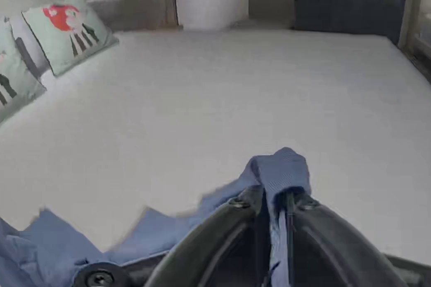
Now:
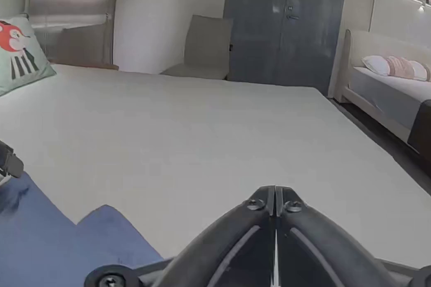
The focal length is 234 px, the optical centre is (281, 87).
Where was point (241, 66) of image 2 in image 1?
[307, 16]
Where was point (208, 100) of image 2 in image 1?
[272, 55]
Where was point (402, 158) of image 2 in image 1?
out of view
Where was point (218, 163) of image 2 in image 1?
[280, 127]
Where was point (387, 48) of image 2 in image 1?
out of view
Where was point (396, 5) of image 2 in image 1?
out of view
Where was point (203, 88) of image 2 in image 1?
[267, 41]
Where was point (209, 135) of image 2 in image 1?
[273, 94]
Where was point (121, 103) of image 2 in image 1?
[183, 64]
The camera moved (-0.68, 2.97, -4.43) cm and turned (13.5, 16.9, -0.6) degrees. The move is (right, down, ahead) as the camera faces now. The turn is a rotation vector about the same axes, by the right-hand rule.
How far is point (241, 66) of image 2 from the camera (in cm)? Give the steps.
Same point in image 1: (307, 16)
Lens distortion: small
Without the rotation = (307, 16) rotated by (-13.5, -16.9, 0.6) degrees = (238, 73)
Disparity in y = 73 - 66 = 7 px, too small to triangulate
Depth by eye ≈ 279.7 cm
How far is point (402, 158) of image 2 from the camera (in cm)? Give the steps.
Same point in image 1: out of view, so can't triangulate
Depth by eye ≈ 161.8 cm
